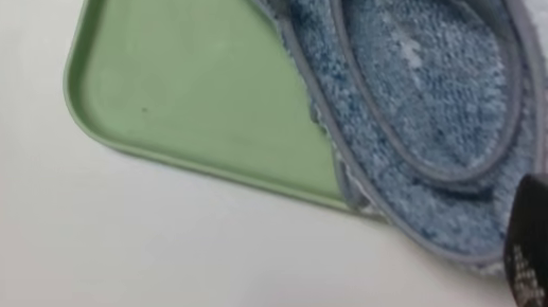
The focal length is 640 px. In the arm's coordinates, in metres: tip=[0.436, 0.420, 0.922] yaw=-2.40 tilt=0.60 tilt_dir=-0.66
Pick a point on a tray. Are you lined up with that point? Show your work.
Tray: pixel (181, 79)
Going straight down, the gripper lands at: (264, 208)
Error right in the image: about -0.041 m
Error up in the image: about 0.065 m
Image right, in the arm's axes = (cos(yaw), sin(yaw)) = (cos(-2.40), sin(-2.40)) = (-0.737, -0.675)
Image up, in the arm's axes = (-sin(yaw), cos(yaw)) = (0.675, -0.737)
Move = error right * image right + error up * image up = -0.041 * (-0.737, -0.675) + 0.065 * (0.675, -0.737) = (0.074, -0.020) m
Goal = tip + move = (0.436, 0.420) + (0.074, -0.020) = (0.510, 0.400) m
Length of the move = sqrt(0.074^2 + (-0.020)^2) = 0.077 m
Lined up (within 0.02 m)? 0.077 >= 0.02, so no
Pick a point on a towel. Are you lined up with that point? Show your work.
Towel: pixel (393, 5)
Going straight down, the gripper lands at: (264, 208)
Error right in the image: about 0.055 m
Error up in the image: about 0.081 m
Image right, in the arm's axes = (cos(yaw), sin(yaw)) = (cos(-2.40), sin(-2.40)) = (-0.737, -0.675)
Image up, in the arm's axes = (-sin(yaw), cos(yaw)) = (0.675, -0.737)
Move = error right * image right + error up * image up = 0.055 * (-0.737, -0.675) + 0.081 * (0.675, -0.737) = (0.014, -0.097) m
Goal = tip + move = (0.436, 0.420) + (0.014, -0.097) = (0.450, 0.323) m
Length of the move = sqrt(0.014^2 + (-0.097)^2) = 0.098 m
Lined up (within 0.02 m)? 0.098 >= 0.02, so no
